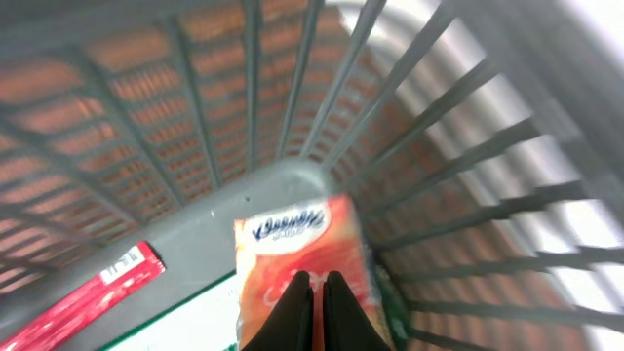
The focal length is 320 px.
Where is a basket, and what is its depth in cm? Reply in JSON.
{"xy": [440, 175], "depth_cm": 21.3}
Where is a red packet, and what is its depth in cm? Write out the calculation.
Location: (93, 292)
Endpoints: (72, 292), (93, 321)
Apparent size = √((93 - 72)² + (321 - 292)²) = 36 px
Physical size ≈ 2.9 cm
Distance = focal length × physical size / apparent size = 320 × 2.9 / 36 = 25.8 cm
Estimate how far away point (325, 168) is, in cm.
33.0
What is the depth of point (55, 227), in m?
0.203
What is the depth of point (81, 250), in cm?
25.1
